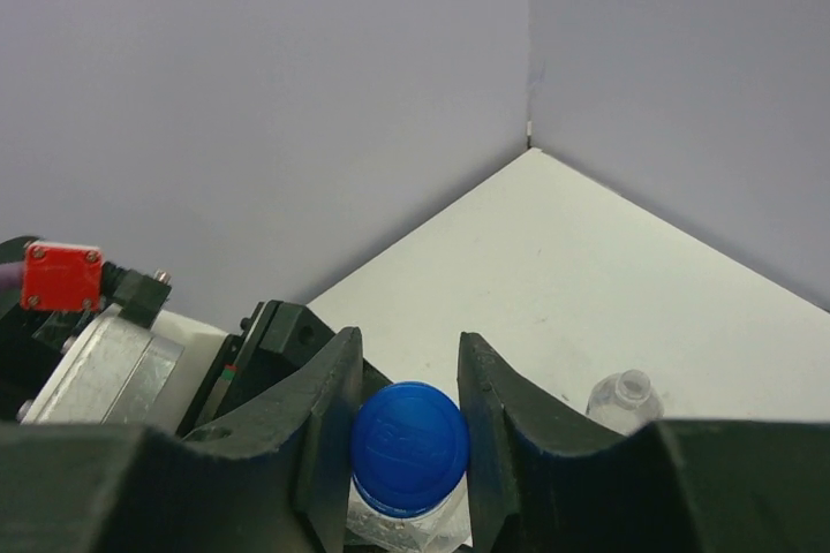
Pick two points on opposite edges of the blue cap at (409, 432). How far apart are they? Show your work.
Physical size ≈ 3.1 cm
Opposite edges: (409, 383), (409, 516)
Apparent size = 516 - 383 = 133 px
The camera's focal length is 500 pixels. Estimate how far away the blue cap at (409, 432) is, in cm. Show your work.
Distance = focal length · physical size / apparent size = 500 · 3.1 / 133 = 11.7 cm
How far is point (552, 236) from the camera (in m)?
0.836
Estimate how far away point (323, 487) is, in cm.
8.8
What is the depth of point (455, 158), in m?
0.876
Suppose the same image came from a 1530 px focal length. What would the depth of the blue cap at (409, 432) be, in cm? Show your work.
Distance = focal length · physical size / apparent size = 1530 · 3.1 / 133 = 35.7 cm
